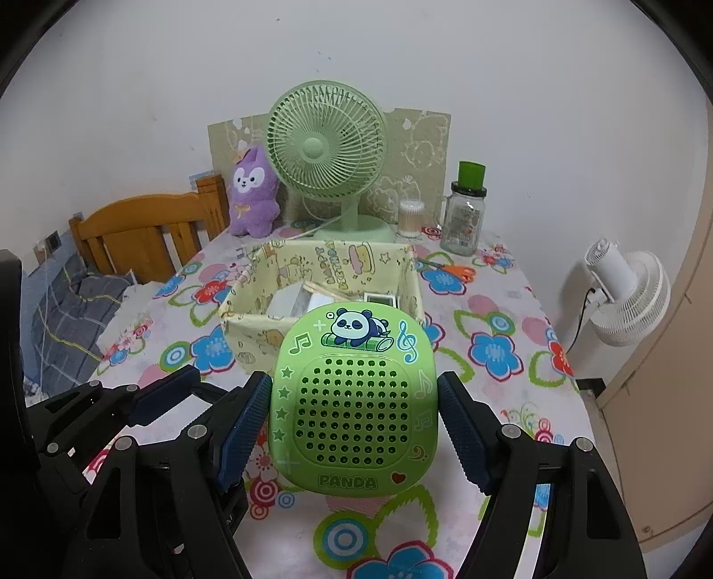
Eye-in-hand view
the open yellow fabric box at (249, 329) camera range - 9.5 inches.
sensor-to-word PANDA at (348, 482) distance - 3.6 inches.
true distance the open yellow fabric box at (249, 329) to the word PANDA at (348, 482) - 7.2 inches.
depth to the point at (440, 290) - 17.0 inches.
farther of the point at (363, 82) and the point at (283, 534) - The point at (363, 82).
